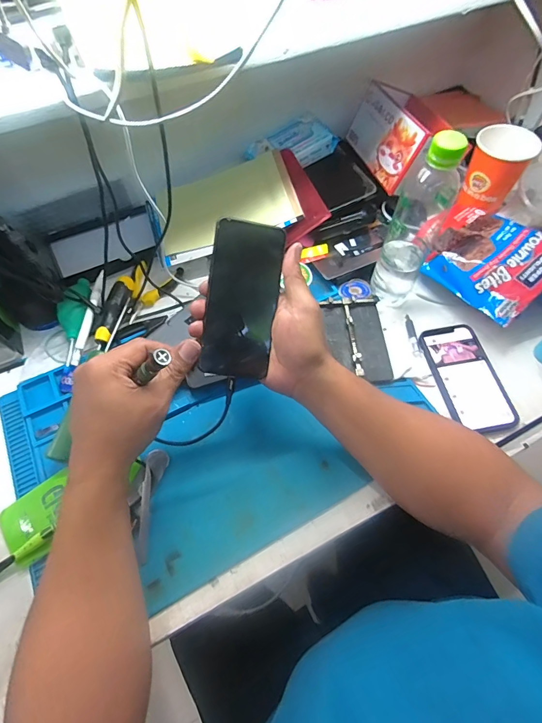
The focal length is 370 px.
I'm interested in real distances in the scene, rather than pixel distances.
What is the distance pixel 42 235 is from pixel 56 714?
0.594m

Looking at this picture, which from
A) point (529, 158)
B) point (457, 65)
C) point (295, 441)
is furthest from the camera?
point (457, 65)

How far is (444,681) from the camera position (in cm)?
28.7

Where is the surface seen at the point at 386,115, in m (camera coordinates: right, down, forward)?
(0.179, -0.380, 0.575)

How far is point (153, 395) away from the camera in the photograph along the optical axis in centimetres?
32.3

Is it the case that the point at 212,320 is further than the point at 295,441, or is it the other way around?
the point at 295,441

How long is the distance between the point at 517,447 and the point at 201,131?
686 mm

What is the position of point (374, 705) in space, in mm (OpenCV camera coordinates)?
(84, 281, 303)

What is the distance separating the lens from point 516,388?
486 millimetres

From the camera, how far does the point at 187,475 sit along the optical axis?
430mm

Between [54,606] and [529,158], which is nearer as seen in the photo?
[54,606]

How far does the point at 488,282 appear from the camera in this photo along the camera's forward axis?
0.507 metres

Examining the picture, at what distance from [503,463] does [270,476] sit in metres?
0.242

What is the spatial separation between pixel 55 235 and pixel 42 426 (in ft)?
1.044

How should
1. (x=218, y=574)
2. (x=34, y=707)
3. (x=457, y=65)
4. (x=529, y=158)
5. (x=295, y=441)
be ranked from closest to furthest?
1. (x=34, y=707)
2. (x=218, y=574)
3. (x=295, y=441)
4. (x=529, y=158)
5. (x=457, y=65)

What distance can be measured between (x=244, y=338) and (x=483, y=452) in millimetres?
261

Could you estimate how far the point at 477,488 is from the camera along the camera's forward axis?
0.343m

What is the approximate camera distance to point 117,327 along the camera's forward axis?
0.500 metres

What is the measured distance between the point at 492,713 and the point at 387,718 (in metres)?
0.085

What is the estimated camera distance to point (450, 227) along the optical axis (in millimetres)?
566

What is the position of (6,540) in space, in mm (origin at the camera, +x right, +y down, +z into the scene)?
(-286, 194, 402)

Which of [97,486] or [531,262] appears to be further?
[531,262]

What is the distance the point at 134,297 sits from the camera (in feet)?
1.721
